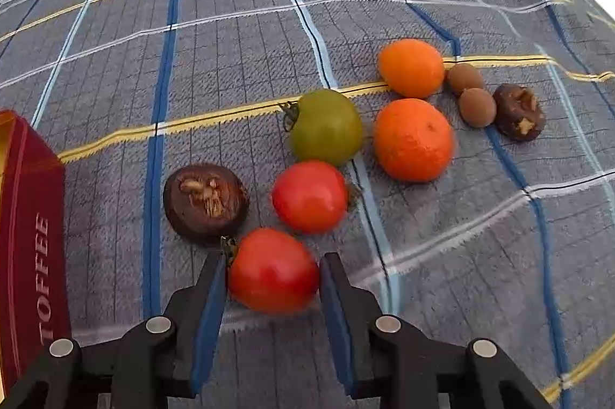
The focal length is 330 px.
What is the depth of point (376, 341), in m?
0.071
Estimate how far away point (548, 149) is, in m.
0.164
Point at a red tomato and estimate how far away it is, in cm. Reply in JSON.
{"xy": [274, 272], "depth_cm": 11.0}
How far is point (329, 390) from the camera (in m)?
0.112
